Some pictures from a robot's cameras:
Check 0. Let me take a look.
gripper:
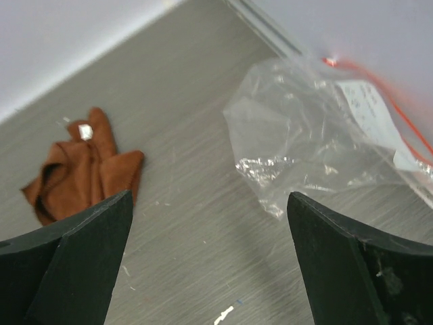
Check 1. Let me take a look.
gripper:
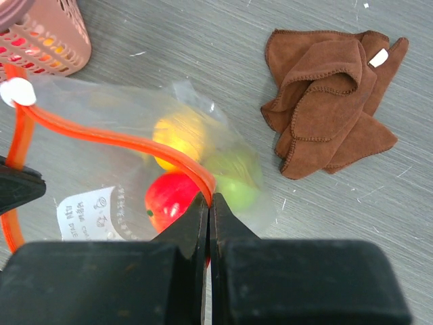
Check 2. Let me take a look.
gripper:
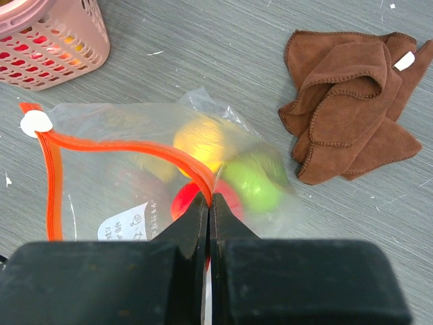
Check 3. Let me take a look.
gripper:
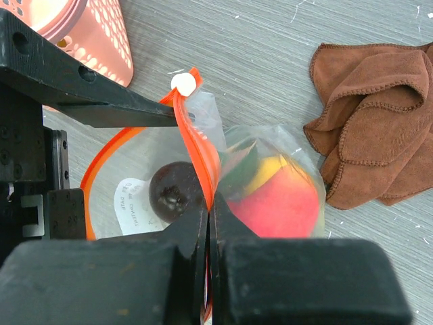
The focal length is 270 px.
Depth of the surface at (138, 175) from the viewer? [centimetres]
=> 37.9 cm
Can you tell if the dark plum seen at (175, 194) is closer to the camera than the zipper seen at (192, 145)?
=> no
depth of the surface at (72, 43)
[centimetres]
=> 27.1 cm
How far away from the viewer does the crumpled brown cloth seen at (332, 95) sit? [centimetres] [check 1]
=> 33.4 cm
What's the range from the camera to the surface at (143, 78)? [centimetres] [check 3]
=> 40.4 cm
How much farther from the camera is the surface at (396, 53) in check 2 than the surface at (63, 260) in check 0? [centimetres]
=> 27.0 cm
